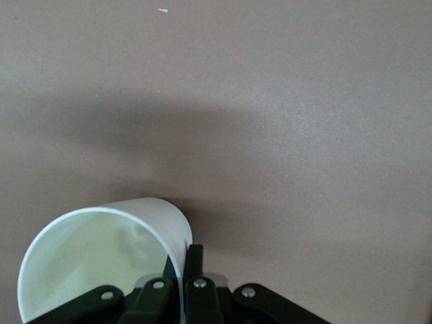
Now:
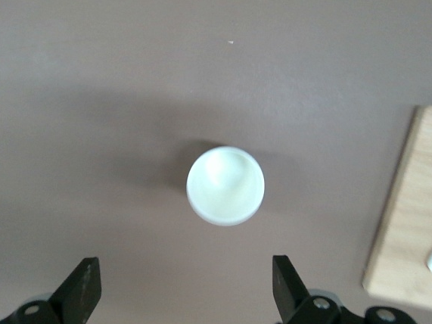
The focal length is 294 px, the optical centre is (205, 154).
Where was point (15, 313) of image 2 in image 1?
on the gripper
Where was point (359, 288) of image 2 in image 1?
out of view
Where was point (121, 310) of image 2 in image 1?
out of view
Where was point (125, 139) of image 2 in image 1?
out of view
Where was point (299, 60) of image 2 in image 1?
[282, 43]
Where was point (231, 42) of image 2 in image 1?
[165, 11]
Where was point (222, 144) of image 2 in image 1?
[148, 188]
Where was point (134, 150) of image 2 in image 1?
out of view
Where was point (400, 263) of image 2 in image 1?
out of view
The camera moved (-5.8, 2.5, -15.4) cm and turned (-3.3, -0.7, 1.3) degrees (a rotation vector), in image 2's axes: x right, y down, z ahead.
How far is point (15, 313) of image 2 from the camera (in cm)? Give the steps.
In image 1: it moves with the camera, so can't triangulate
Depth by eye ~ 10.3 cm
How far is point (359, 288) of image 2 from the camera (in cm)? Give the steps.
In image 1: out of view, so can't triangulate
Depth by eye ~ 37.4 cm
